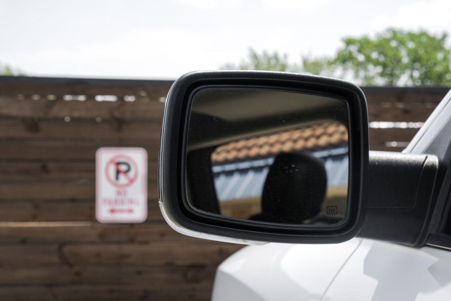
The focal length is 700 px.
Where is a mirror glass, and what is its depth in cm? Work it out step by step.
Pixel: (268, 155)
Opposite edges: (187, 140), (347, 170)
Size in the image = sqrt((347 - 187)^2 + (170 - 140)^2) = 163 px
Real size ≈ 20.8 cm
Distance from the camera = focal length * real size / size in the image = 700 * 20.8 / 163 = 89.3 cm
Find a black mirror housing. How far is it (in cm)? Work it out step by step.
Pixel: (245, 228)
Opposite edges: (160, 161), (368, 159)
Size in the image = sqrt((368 - 160)^2 + (161 - 159)^2) = 208 px
Real size ≈ 25.5 cm
Distance from the camera = focal length * real size / size in the image = 700 * 25.5 / 208 = 85.8 cm
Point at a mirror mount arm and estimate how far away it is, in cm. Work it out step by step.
Pixel: (400, 197)
Opposite edges: (394, 241), (406, 153)
Size in the image = sqrt((406 - 394)^2 + (241 - 153)^2) = 89 px
Real size ≈ 11.5 cm
Distance from the camera = focal length * real size / size in the image = 700 * 11.5 / 89 = 90.4 cm
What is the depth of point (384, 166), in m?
0.910
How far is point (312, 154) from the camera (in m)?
0.904
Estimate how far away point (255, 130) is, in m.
0.902
